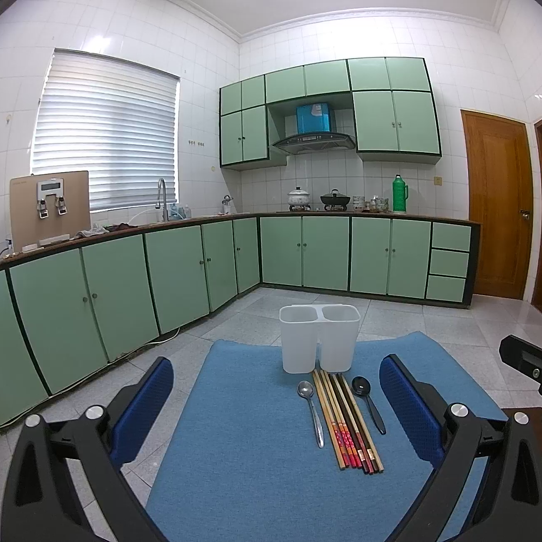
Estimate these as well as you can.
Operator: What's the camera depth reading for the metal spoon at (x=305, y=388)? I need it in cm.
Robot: Looks like 44.0 centimeters.
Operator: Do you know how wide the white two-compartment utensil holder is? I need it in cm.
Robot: It's about 14.3 centimeters across.
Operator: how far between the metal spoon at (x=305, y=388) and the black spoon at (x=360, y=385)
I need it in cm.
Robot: Close to 10.4 centimeters.
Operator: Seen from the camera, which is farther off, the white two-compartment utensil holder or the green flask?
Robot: The green flask is deeper.
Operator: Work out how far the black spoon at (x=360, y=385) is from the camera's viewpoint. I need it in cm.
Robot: 43.1 centimeters or so.
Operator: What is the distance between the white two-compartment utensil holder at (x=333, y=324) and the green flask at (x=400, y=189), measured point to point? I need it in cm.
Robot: The distance is about 194.1 centimeters.
